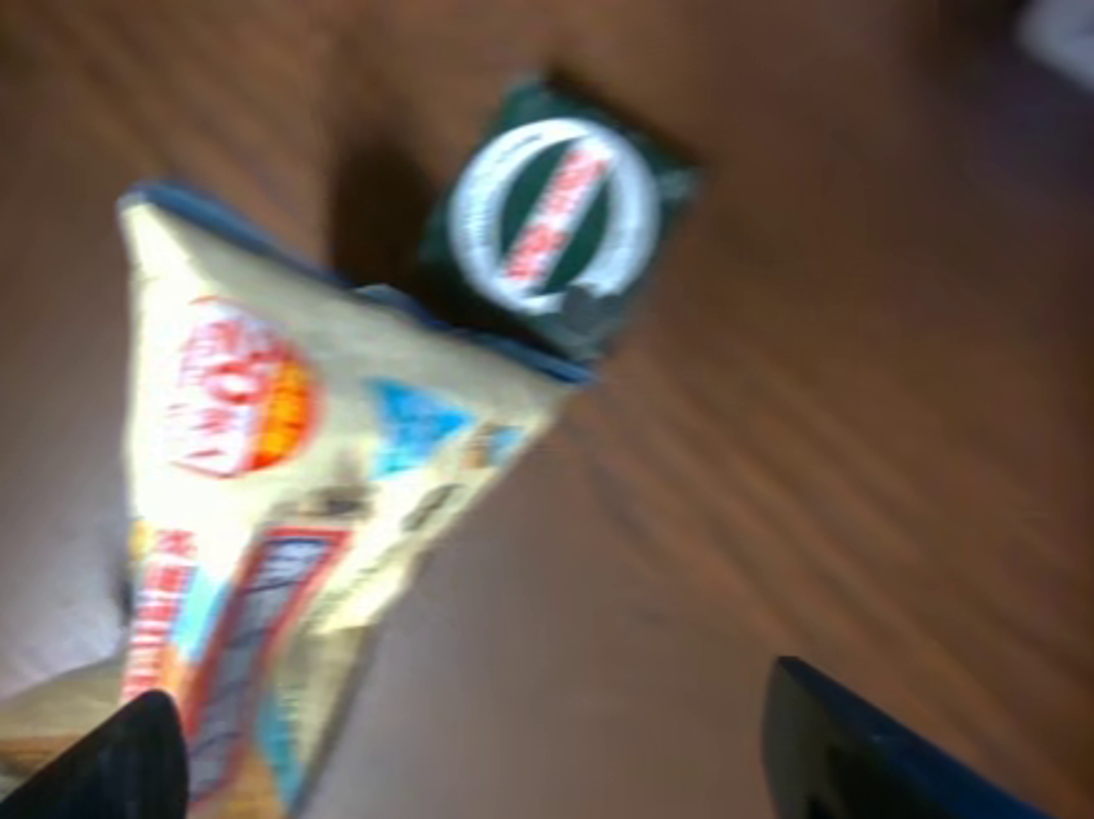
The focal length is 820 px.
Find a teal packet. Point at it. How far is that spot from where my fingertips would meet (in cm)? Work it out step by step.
Where the fingertips would meet: pixel (448, 746), depth ≈ 9.5 cm
Teal packet: pixel (572, 191), depth ≈ 23.8 cm
Forward = object depth − fingertip depth = 23.8 − 9.5 = 14.3 cm
Right of the fingertips ≈ 3.6 cm
Down from the fingertips ≈ -11.0 cm
Total distance = √(forward² + right² + down²) = √(14.3² + 3.6² + (-11.0)²) = 18.4 cm
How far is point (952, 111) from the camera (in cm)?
25.1
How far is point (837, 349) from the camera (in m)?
0.262
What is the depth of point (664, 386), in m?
0.266
